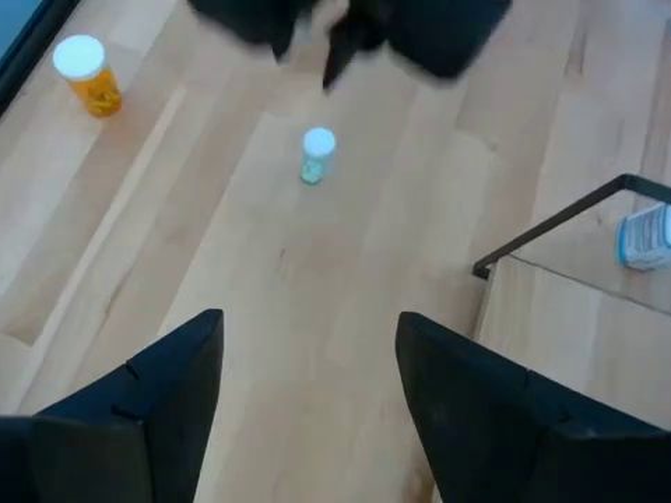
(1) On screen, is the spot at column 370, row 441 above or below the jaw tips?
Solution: The spot at column 370, row 441 appears below the jaw tips in the picture.
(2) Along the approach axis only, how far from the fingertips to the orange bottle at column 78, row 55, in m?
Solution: Counting only the direction the gripper points, the orange bottle at column 78, row 55 is ahead of the jaw tips by 0.340 meters.
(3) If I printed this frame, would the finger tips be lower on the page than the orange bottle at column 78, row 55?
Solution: Yes.
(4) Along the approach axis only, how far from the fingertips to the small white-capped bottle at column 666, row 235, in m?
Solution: Counting only the direction the gripper points, the small white-capped bottle at column 666, row 235 is ahead of the jaw tips by 0.263 meters.
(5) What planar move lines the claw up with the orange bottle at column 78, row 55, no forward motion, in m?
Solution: The sideways and vertical offset from the gripper's axis to the orange bottle at column 78, row 55 is 0.183 meters to the left and 0.087 meters up.
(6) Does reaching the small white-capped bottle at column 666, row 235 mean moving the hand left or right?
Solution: Measured against the claw, the small white-capped bottle at column 666, row 235 lies right.
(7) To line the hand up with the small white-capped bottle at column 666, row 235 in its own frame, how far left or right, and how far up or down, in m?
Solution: The alignment correction needed for the small white-capped bottle at column 666, row 235 in the tool frame is 0.320 meters to the right and 0.057 meters down.
